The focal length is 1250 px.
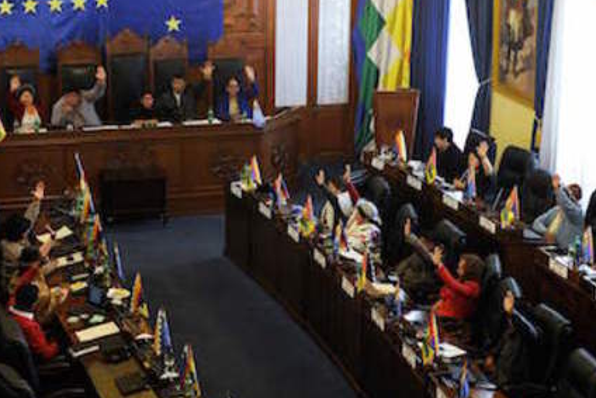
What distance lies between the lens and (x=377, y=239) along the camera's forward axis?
11.4 meters

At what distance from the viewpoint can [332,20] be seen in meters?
16.9

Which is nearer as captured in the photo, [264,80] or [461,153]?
[461,153]

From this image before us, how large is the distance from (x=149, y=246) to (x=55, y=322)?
12.7ft

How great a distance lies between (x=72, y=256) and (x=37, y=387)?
2.33m

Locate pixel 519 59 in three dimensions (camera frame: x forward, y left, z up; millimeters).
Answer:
(13950, -2471, 1554)

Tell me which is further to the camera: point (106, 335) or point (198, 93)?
point (198, 93)

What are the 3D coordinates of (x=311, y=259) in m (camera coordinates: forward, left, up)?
(11.33, -0.12, -0.55)

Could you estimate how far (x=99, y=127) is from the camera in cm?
1464

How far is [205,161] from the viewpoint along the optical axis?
14901 mm

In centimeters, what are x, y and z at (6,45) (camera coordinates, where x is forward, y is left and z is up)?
(1528, 360, 189)

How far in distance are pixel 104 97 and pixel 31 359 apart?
7.22m

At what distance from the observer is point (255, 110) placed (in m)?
14.7

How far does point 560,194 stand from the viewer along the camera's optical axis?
11.3m

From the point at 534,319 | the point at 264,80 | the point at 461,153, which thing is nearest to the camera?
the point at 534,319

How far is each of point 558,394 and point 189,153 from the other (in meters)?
7.07

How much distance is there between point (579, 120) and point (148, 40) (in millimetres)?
5713

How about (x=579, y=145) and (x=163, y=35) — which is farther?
(x=163, y=35)

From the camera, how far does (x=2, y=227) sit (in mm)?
11067

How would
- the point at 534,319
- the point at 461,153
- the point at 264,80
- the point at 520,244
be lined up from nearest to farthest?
the point at 534,319 → the point at 520,244 → the point at 461,153 → the point at 264,80

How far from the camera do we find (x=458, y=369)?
8835 millimetres

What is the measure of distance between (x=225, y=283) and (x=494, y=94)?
4119mm

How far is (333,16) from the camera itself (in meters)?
16.9
